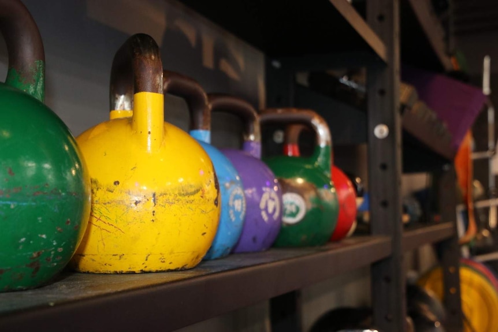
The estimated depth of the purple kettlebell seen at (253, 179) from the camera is 1.51m.
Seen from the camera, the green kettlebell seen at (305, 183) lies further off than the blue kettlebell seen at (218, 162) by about 0.22m.
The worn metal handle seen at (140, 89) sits 1.22m from the camera.
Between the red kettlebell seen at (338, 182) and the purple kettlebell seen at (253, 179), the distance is 0.34m.
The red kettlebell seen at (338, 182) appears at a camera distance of 1.81m.
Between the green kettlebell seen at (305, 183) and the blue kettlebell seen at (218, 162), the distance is 0.27m.
